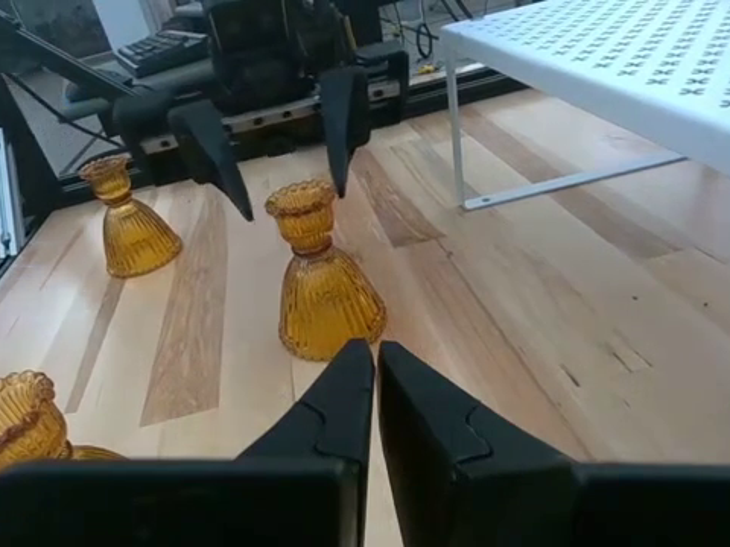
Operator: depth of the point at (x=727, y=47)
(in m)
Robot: Its depth is about 0.191 m.
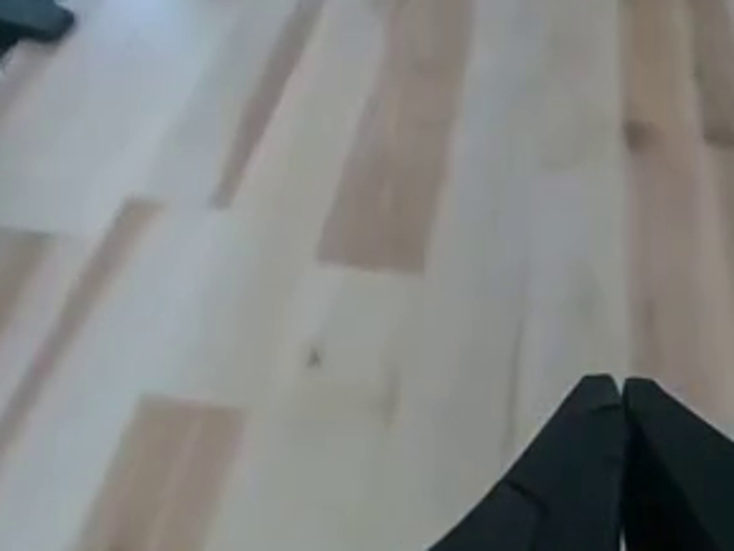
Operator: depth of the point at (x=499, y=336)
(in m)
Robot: Its depth is about 0.325 m.
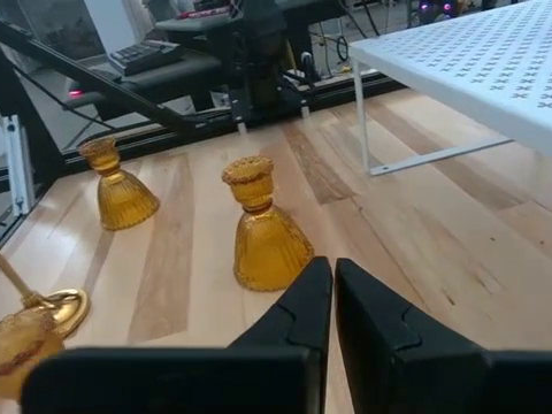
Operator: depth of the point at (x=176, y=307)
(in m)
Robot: Its depth is about 0.296 m.
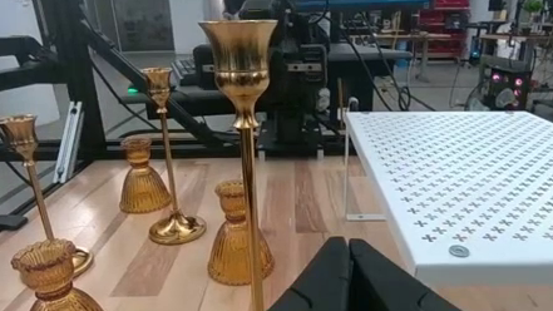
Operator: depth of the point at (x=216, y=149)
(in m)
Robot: Its depth is about 0.767 m.
